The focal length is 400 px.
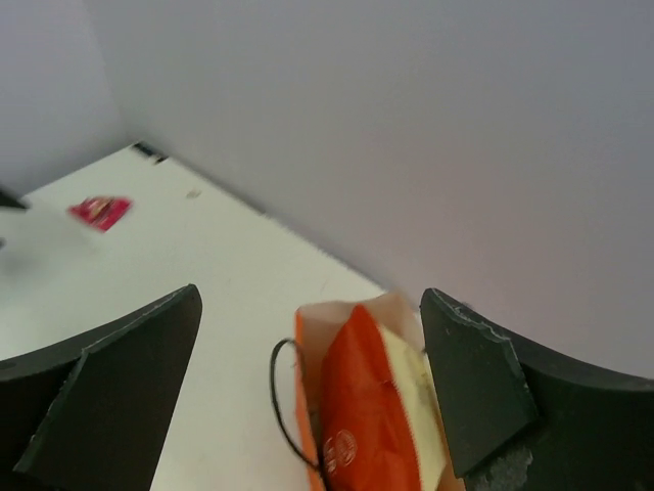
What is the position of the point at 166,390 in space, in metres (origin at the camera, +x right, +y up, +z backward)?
(-0.047, -0.041, -0.117)

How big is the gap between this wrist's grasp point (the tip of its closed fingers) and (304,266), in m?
0.63

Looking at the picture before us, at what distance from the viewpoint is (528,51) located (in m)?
0.40

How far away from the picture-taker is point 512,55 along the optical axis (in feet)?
1.34

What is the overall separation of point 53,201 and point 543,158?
92.9cm

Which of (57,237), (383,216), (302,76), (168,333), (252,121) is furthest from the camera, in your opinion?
(57,237)

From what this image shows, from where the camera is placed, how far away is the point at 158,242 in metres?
0.79

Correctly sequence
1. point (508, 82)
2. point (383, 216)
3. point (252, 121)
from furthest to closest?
point (252, 121) → point (383, 216) → point (508, 82)

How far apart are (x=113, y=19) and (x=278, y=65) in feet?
1.45

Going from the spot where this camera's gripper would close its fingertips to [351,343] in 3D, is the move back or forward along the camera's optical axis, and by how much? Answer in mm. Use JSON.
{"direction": "forward", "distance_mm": 210}

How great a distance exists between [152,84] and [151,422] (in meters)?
0.91

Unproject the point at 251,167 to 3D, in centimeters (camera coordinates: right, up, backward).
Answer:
(-15.2, 17.0, -80.8)

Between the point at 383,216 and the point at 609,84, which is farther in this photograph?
the point at 383,216

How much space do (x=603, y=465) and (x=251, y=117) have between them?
742 millimetres

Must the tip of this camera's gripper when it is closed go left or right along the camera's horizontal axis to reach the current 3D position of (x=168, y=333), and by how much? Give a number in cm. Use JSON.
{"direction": "left", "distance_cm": 4.1}

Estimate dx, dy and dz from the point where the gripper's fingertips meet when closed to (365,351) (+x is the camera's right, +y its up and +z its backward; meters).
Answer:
(0.040, -0.071, -0.203)

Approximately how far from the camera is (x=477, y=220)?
54.6 centimetres

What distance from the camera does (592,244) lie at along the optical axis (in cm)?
46.5

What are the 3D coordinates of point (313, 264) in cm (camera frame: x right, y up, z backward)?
(-2.8, -2.5, -78.4)

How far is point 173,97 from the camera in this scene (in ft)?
2.75

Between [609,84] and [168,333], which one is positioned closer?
[168,333]

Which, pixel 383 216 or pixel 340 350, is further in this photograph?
pixel 383 216

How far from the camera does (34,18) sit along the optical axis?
0.77 meters

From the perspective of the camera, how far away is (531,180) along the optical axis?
468mm

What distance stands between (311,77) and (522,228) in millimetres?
365

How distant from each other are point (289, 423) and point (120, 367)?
533 mm

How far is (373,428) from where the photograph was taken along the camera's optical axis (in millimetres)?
309
